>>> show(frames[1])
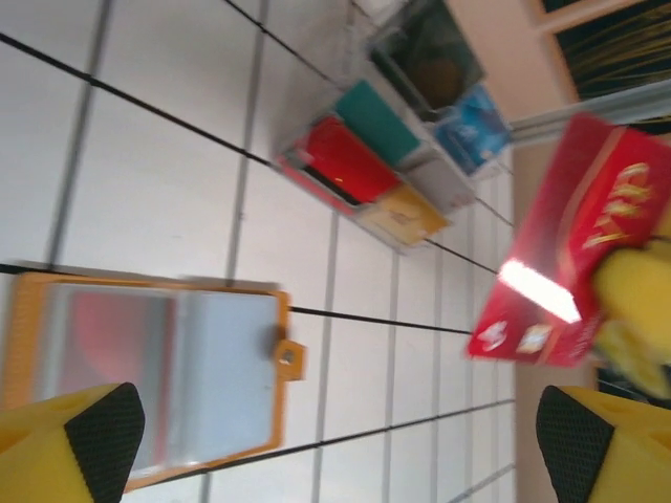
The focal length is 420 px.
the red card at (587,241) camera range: 13.5 centimeters.
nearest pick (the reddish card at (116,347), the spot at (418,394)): The reddish card at (116,347).
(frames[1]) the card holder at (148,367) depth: 20.9 centimeters.
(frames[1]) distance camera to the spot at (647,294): 13.4 centimeters.
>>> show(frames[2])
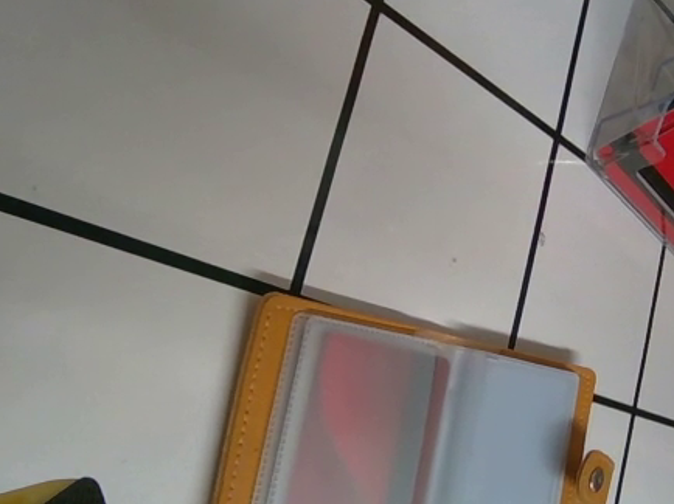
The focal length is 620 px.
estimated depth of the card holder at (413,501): 19.4 centimeters.
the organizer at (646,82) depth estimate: 26.5 centimeters.
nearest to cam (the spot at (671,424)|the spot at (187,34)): The spot at (187,34).
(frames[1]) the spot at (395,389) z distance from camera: 40.7 centimeters.
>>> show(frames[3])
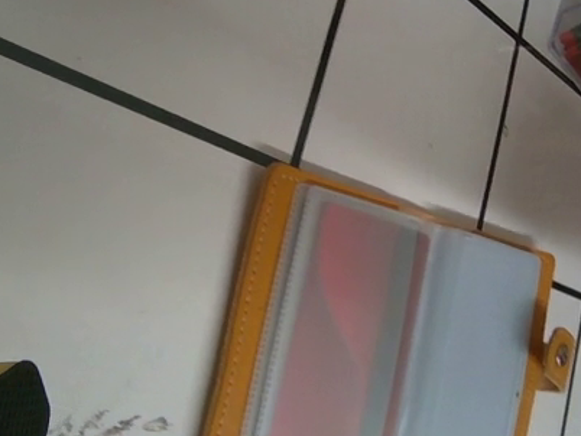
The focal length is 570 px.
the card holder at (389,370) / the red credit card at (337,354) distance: 2.5 centimeters.
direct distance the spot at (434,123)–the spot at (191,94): 10.4 centimeters.
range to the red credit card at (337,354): 18.5 centimeters.
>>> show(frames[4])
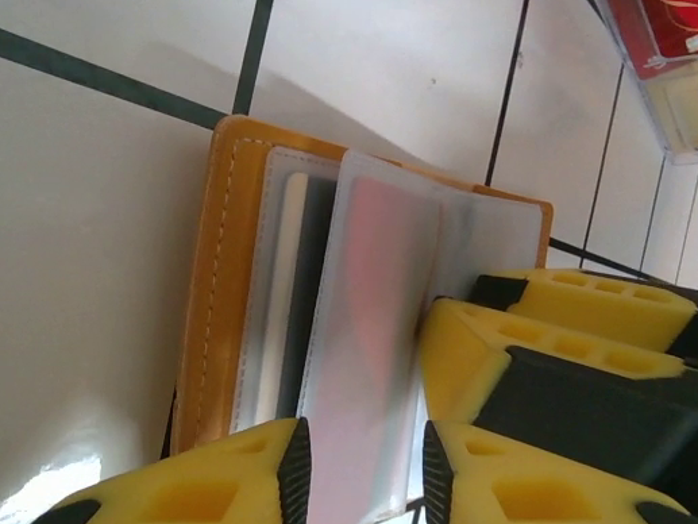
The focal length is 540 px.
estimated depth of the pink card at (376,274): 12.9 centimeters.
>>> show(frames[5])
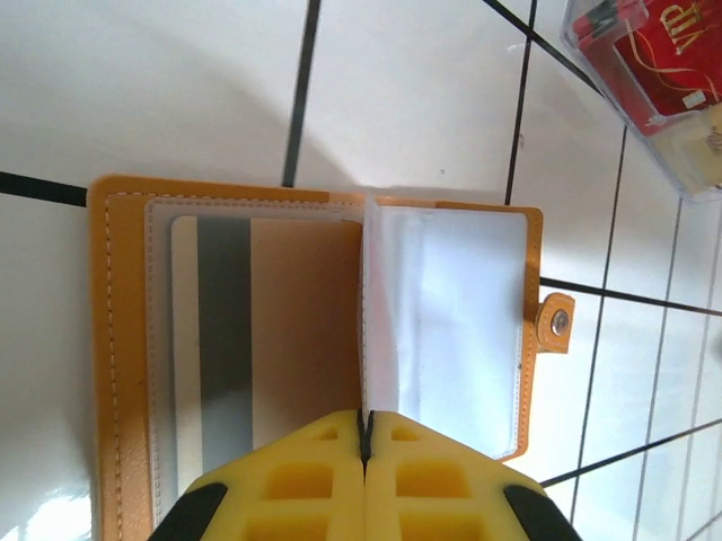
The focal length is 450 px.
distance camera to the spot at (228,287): 10.2 centimeters.
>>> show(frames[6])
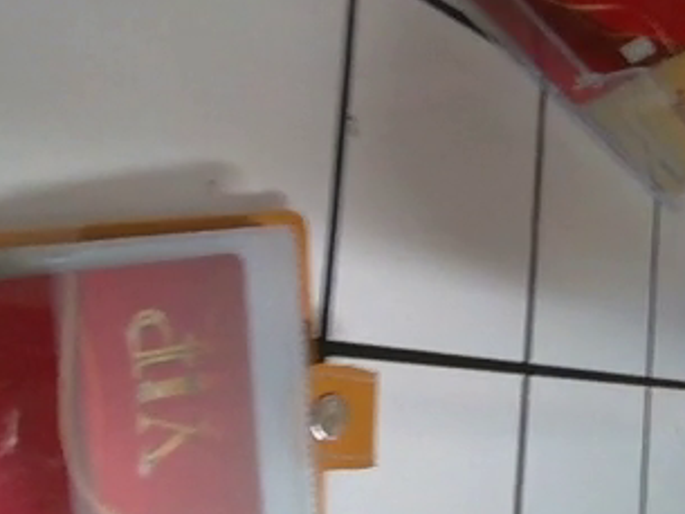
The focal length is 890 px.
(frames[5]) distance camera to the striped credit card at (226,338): 10.3 centimeters.
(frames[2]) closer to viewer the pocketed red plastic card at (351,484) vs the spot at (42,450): The spot at (42,450).
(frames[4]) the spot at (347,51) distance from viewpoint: 12.5 centimeters.
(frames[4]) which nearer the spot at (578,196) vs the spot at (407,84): The spot at (407,84).
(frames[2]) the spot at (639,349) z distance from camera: 28.8 centimeters.
